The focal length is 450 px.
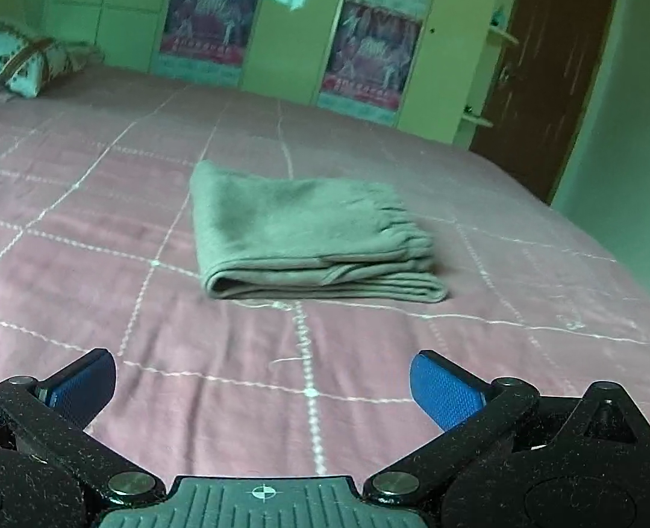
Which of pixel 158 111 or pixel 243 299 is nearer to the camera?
pixel 243 299

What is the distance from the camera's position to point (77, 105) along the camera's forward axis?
0.806 metres

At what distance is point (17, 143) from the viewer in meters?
0.568

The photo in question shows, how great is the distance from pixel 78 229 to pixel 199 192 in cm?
16.4

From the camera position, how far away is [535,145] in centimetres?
269.1

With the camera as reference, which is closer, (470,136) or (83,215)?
(83,215)

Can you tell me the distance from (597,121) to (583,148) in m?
0.219

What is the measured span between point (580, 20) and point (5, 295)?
318.4 centimetres

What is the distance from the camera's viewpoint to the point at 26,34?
79.4 centimetres

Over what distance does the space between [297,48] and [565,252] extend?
1.445 metres

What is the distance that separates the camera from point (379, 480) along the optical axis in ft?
0.218

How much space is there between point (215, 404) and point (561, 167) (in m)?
3.128

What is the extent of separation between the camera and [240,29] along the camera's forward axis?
1.722 m

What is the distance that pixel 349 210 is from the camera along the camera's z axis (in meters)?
0.597

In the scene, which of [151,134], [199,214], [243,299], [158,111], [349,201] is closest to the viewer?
[243,299]

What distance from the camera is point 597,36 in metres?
2.332

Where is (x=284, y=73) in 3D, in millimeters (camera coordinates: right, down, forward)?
(-162, -831, 1851)

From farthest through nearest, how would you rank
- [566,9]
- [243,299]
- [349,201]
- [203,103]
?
[566,9] > [203,103] > [349,201] > [243,299]

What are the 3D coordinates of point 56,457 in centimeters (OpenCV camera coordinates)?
(-4.5, 3.4, 6.3)

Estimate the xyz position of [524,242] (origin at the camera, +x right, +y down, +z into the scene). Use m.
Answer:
(0.396, -0.038, 0.834)

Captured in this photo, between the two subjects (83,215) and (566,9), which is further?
(566,9)

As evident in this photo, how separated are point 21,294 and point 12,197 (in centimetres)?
20.4

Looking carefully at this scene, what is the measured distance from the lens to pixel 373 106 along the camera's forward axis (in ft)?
6.538
